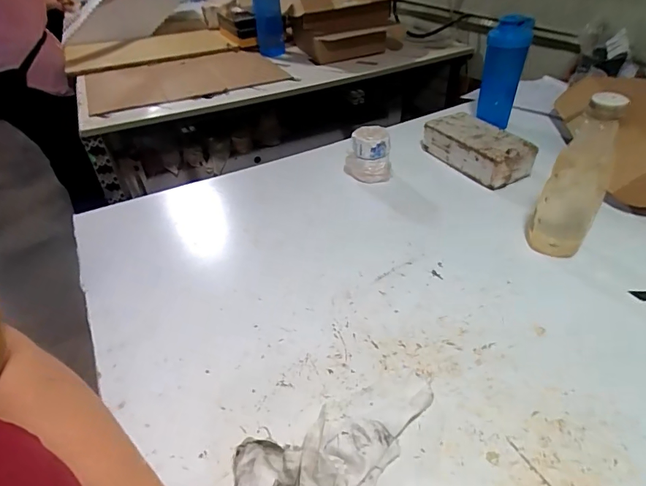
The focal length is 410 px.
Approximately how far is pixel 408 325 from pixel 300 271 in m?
0.188

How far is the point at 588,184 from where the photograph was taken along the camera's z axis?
528mm

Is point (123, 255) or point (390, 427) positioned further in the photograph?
point (123, 255)

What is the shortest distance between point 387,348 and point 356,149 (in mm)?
420

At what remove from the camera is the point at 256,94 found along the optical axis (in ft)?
4.604

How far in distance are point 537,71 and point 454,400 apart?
122.2 cm

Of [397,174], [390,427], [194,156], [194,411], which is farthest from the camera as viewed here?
[194,156]

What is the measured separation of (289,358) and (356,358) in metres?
0.080

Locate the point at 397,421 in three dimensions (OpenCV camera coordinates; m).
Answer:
(0.073, 0.174, 0.400)

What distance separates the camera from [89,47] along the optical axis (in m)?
2.304

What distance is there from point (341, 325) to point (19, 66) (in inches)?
78.16

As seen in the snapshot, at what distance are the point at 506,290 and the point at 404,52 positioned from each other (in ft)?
4.606

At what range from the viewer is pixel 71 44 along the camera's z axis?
2302 mm

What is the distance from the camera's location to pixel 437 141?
33.05 inches

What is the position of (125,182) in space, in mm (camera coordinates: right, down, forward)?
(-764, -233, 1585)

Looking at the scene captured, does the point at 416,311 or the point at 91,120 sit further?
the point at 91,120

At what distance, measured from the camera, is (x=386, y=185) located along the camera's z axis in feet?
2.672

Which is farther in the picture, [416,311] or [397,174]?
[397,174]

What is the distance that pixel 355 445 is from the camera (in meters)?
0.383

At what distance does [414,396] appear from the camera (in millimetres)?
433

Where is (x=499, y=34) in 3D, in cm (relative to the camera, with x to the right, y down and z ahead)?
(33.4, -39.5, 77.7)

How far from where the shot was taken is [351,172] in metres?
0.820

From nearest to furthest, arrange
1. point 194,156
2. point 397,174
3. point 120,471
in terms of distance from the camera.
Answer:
point 120,471, point 397,174, point 194,156
